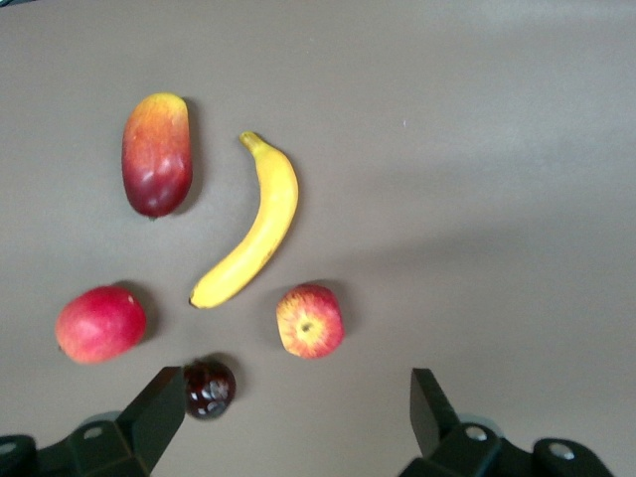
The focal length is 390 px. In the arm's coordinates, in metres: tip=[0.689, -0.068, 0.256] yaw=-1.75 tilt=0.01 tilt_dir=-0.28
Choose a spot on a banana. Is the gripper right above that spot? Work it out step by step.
Banana: pixel (239, 267)
Where the gripper would land: (310, 288)
Gap right in the picture ≈ -0.070 m
Gap up in the picture ≈ 0.022 m
Picture right, in the arm's axes = (cos(yaw), sin(yaw)) = (cos(-1.75), sin(-1.75)) = (-0.178, -0.984)
Picture up, in the arm's axes = (-sin(yaw), cos(yaw)) = (0.984, -0.178)
Move = gap right × picture right + gap up × picture up = -0.070 × (-0.178, -0.984) + 0.022 × (0.984, -0.178) = (0.034, 0.065) m
Target = tip + move = (0.689, -0.068) + (0.034, 0.065) = (0.723, -0.003) m
Distance to move = √(0.034² + 0.065²) = 0.073 m
Lined up (within 0.02 m)? 0.073 ≥ 0.02, so no
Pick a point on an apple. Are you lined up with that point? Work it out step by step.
Apple: pixel (308, 312)
Where the gripper would land: (310, 288)
Gap right in the picture ≈ -0.003 m
Gap up in the picture ≈ -0.020 m
Picture right, in the arm's axes = (cos(yaw), sin(yaw)) = (cos(-1.75), sin(-1.75)) = (-0.178, -0.984)
Picture up, in the arm's axes = (-sin(yaw), cos(yaw)) = (0.984, -0.178)
Move = gap right × picture right + gap up × picture up = -0.003 × (-0.178, -0.984) + (-0.020) × (0.984, -0.178) = (-0.019, 0.007) m
Target = tip + move = (0.689, -0.068) + (-0.019, 0.007) = (0.670, -0.061) m
Distance to move = √((-0.019)² + 0.007²) = 0.02025 m
Lined up (within 0.02 m)? 0.02025 ≥ 0.02, so no
